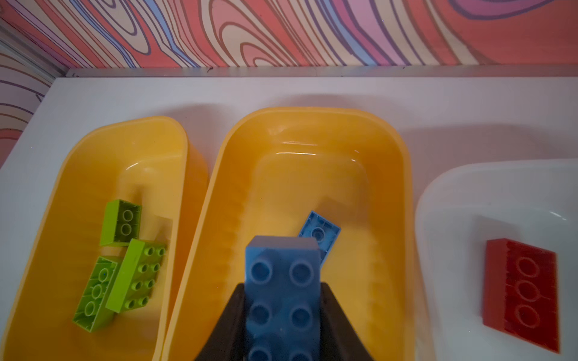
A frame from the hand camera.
<question>Is the separation between the point at (319,305) and the camera under 2 inches?</question>
<answer>No</answer>
<question>I'd like to know the distance between the point at (307,149) and the point at (349,276). Measure in inches. Leave out the unit.</question>
<answer>5.1</answer>
<question>Depth reading at the point at (132,19), in inches? Leave out the unit.</question>
<answer>12.3</answer>
<question>Of the point at (350,88) and the point at (349,276), which one is farther from the camera?</question>
<answer>point at (350,88)</answer>
<question>Between the point at (379,53) and the point at (307,149), what's closest to the camera?</question>
<answer>point at (307,149)</answer>
<question>For this image, determine the depth of the point at (383,36). Measure in inches. Leave out the unit.</question>
<answer>10.0</answer>
